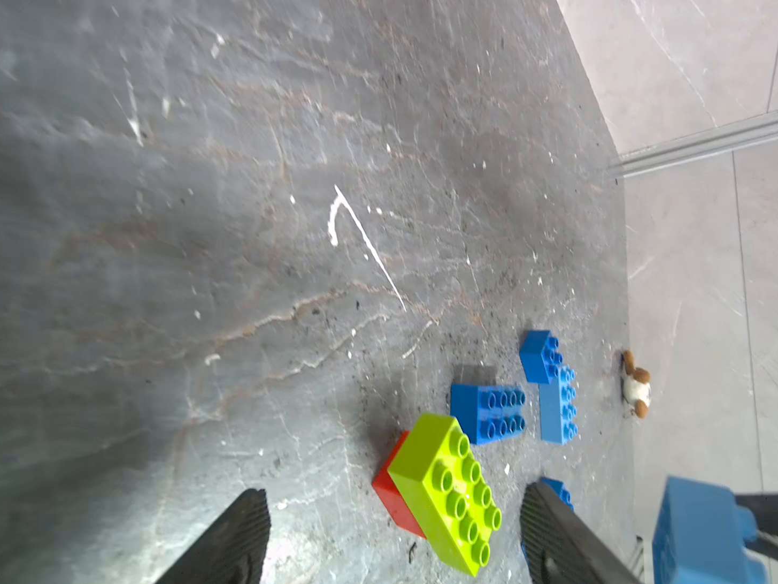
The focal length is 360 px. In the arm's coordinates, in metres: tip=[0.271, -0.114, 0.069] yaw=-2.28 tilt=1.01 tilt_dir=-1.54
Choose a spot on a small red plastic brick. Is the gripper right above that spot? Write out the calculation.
Small red plastic brick: at (390, 495)
Where the gripper would land: (275, 469)
Error right in the picture: about 0.054 m
Error up in the picture: about -0.020 m
Picture right, in the arm's axes = (cos(yaw), sin(yaw)) = (cos(-2.28), sin(-2.28)) = (-0.651, -0.759)
Picture up, in the arm's axes = (-sin(yaw), cos(yaw)) = (0.759, -0.651)
Move = error right * picture right + error up * picture up = 0.054 * (-0.651, -0.759) + (-0.020) * (0.759, -0.651) = (-0.050, -0.028) m
New position = tip + move = (0.271, -0.114) + (-0.050, -0.028) = (0.221, -0.142) m
Distance to move = sqrt((-0.050)^2 + (-0.028)^2) = 0.057 m
Lined up (within 0.02 m)? 0.057 >= 0.02, so no
